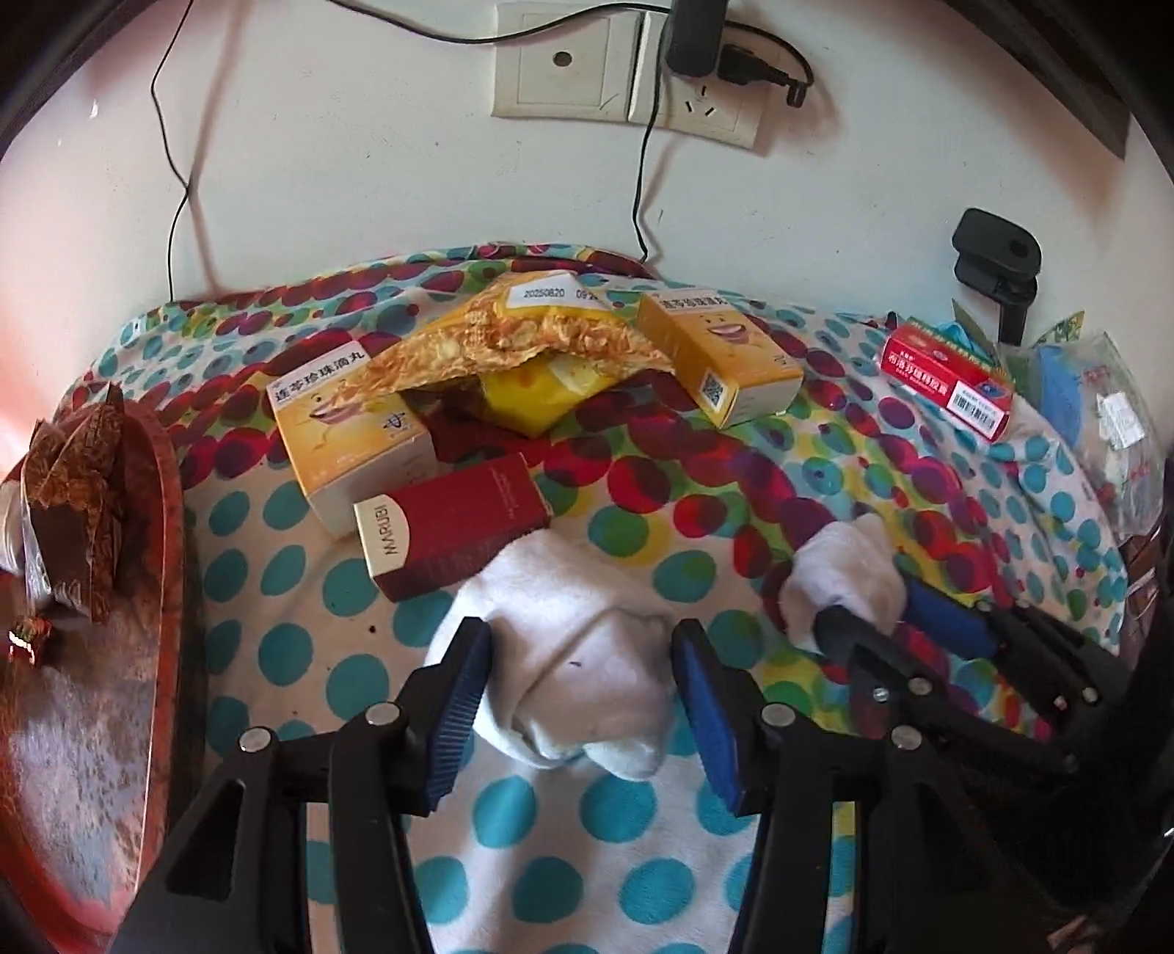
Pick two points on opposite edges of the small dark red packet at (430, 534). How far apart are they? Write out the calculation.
Physical size ~ 6.1 cm
Edge pixels: (365, 556), (542, 497)
Size in pixels = sqrt((542 - 365)**2 + (556 - 497)**2) = 187 px
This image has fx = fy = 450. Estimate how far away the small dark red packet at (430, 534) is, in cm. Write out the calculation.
Depth = focal length * physical size / size in pixels = 450 * 6.1 / 187 = 14.7 cm
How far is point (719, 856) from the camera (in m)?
0.11
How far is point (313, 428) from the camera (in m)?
0.15
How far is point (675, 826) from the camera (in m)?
0.12
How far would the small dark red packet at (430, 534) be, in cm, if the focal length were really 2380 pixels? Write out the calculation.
Depth = focal length * physical size / size in pixels = 2380 * 6.1 / 187 = 77.6 cm
